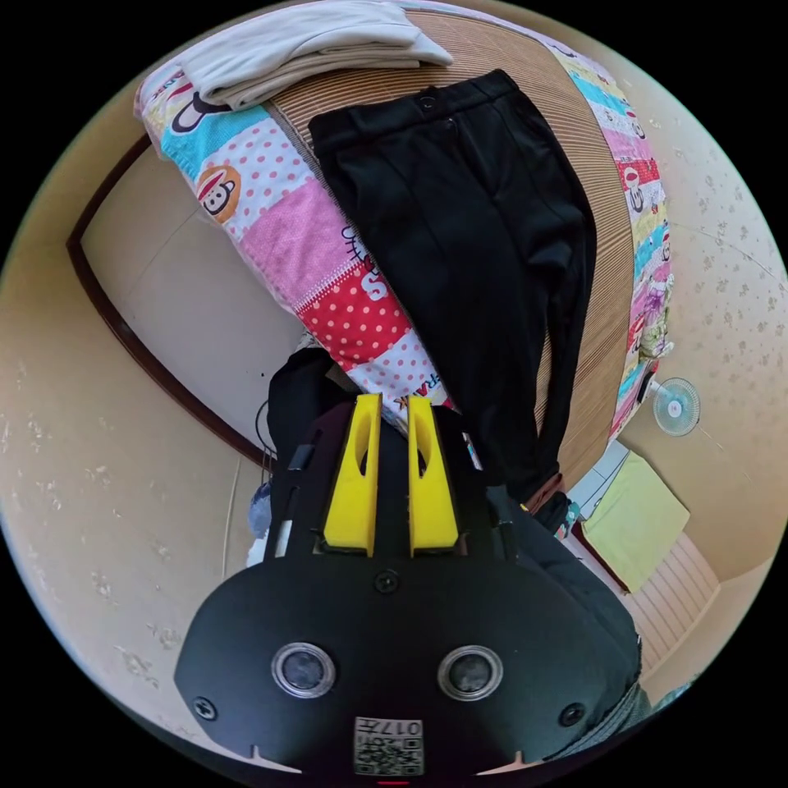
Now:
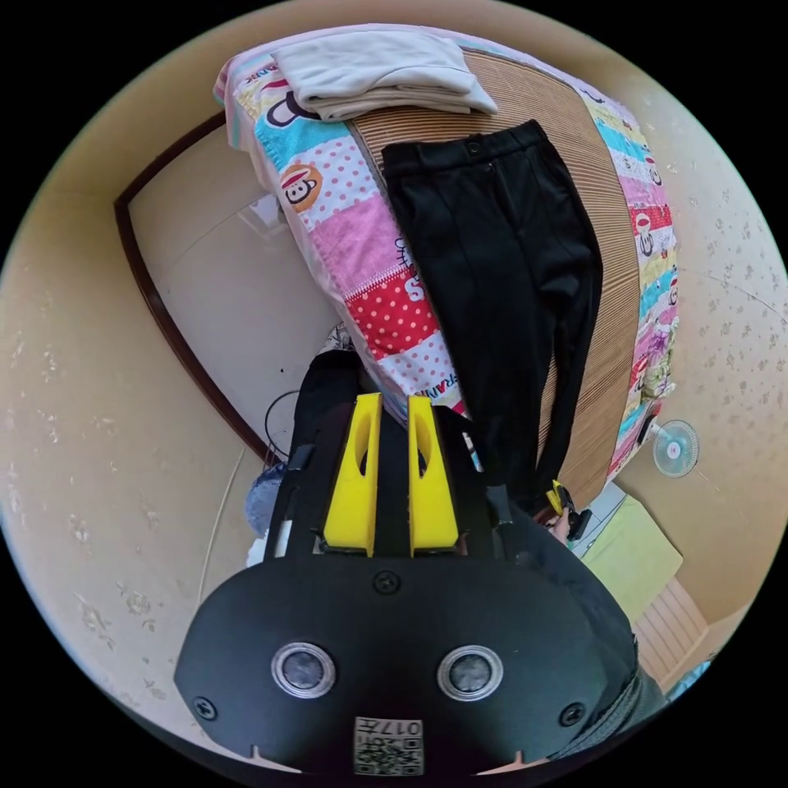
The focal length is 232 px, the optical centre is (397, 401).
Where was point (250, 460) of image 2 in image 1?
[248, 470]
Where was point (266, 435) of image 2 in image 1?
[259, 440]
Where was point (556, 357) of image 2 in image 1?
[550, 333]
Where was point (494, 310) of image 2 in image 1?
[475, 295]
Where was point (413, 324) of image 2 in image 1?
[379, 328]
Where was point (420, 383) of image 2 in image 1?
[398, 390]
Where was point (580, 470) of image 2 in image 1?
[581, 439]
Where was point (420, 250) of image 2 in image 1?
[373, 238]
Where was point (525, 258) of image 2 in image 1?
[507, 227]
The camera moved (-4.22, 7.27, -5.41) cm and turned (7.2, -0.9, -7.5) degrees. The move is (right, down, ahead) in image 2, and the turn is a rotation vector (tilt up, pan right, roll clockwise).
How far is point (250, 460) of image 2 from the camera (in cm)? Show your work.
Match in image 1: (248, 470)
Lens distortion: too large to triangulate
Depth ~ 111.2 cm
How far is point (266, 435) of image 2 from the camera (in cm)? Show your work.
Match in image 1: (259, 440)
Lens distortion: too large to triangulate
Depth ~ 127.9 cm
